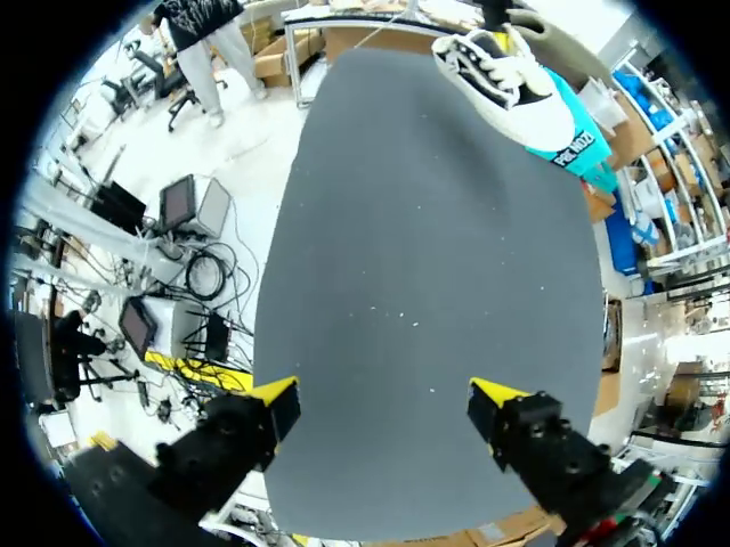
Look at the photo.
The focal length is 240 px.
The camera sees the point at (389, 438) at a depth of 11.4 in.
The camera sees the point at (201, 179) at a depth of 29.3 in.
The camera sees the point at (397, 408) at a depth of 11.7 in.
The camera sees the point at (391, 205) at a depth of 13.4 in.
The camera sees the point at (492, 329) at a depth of 13.0 in.
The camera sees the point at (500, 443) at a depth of 2.9 in.
